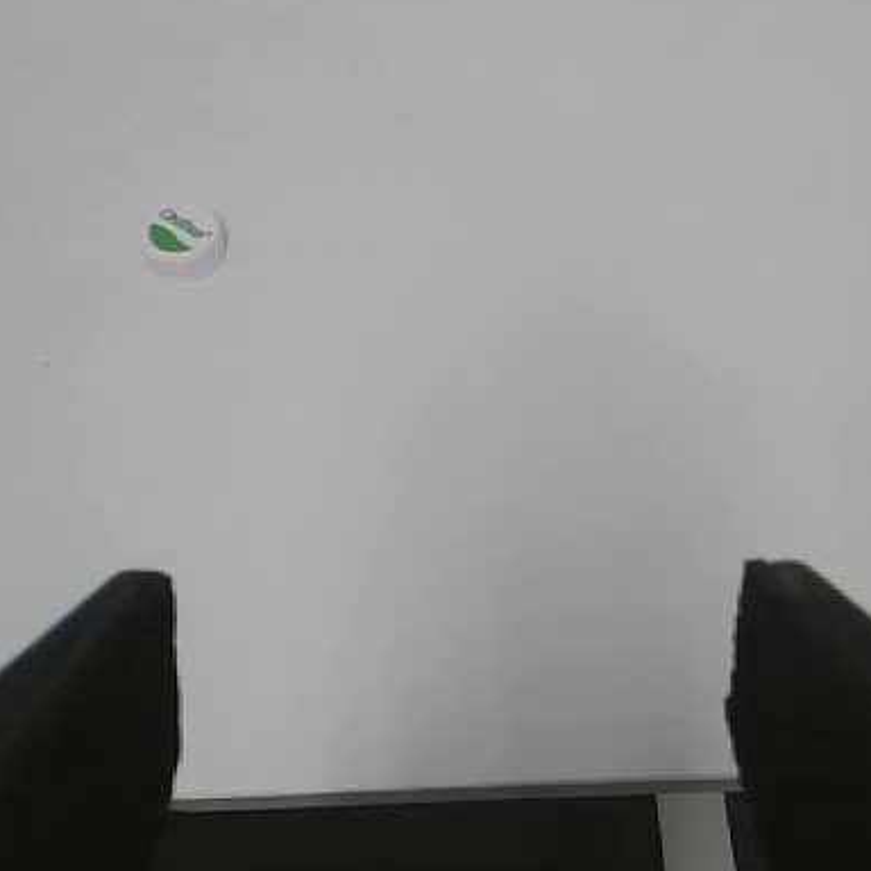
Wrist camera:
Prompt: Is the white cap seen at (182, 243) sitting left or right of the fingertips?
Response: Left.

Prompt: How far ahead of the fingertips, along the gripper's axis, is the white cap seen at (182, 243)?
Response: Approximately 0.336 m.

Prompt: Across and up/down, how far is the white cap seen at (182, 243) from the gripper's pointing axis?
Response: Left: 0.105 m, down: 0.048 m.

